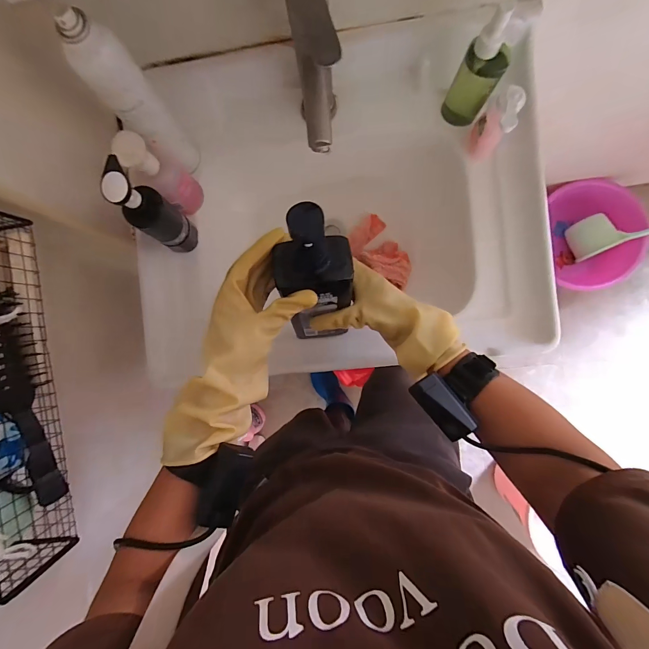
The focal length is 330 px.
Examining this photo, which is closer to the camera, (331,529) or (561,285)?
(331,529)

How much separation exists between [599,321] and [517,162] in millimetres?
1104

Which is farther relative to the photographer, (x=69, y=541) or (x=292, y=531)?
(x=69, y=541)

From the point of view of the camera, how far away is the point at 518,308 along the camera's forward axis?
487 mm

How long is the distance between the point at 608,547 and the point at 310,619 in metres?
0.201

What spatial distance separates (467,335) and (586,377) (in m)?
1.245

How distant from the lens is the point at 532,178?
1.535 feet

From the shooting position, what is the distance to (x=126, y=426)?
54.7 centimetres

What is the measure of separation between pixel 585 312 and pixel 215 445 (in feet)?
4.728

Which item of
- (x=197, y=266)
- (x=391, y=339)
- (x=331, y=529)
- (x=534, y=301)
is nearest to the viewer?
(x=331, y=529)

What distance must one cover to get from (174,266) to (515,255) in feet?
1.682

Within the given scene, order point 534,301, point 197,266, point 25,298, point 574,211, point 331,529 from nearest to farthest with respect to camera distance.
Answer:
point 331,529 → point 25,298 → point 534,301 → point 197,266 → point 574,211

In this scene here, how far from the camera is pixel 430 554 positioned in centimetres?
19.8

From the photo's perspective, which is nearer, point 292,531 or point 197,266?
point 292,531

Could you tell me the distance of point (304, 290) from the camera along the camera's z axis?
13.21 inches

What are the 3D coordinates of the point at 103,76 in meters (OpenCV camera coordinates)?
(-0.224, -0.251, 0.331)

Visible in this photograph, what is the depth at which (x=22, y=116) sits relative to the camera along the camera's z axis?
331mm

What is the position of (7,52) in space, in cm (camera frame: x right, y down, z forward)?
(-31.1, -26.6, 31.8)

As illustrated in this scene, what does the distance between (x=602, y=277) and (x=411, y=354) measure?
115.7cm

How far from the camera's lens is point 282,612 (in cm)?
18.5

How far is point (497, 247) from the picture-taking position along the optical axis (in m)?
0.500

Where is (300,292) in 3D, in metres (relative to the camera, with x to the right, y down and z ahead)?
(-0.026, -0.032, 0.335)

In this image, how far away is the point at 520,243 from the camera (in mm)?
484
